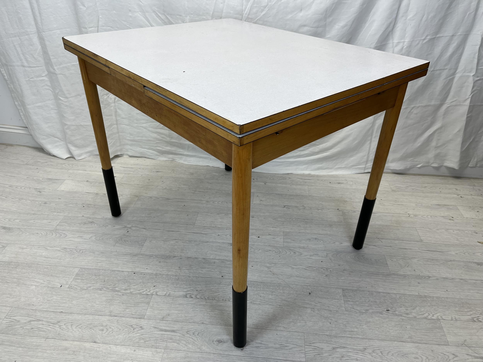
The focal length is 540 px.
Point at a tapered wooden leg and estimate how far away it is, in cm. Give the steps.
Pixel: (240, 237)
Edge pixels: (238, 347), (241, 146)
Span in the image = sqrt((241 - 238)**2 + (347 - 146)**2) = 201 px
True span ~ 56.4 cm
Distance = focal length * true span / span in the image = 540 * 56.4 / 201 = 151.5 cm
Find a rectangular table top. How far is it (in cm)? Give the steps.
Pixel: (243, 68)
Edge pixels: (63, 39), (425, 68)
Span in the image = sqrt((425 - 63)**2 + (68 - 39)**2) = 363 px
True span ~ 110.4 cm
Distance = focal length * true span / span in the image = 540 * 110.4 / 363 = 164.2 cm
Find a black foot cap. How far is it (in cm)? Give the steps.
Pixel: (239, 318)
Edge pixels: (239, 293), (239, 347)
Span in the image = 347 - 293 = 54 px
True span ~ 17.2 cm
Distance = focal length * true span / span in the image = 540 * 17.2 / 54 = 172.0 cm
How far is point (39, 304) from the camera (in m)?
1.905
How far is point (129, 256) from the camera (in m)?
2.143
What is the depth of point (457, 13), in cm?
232.9
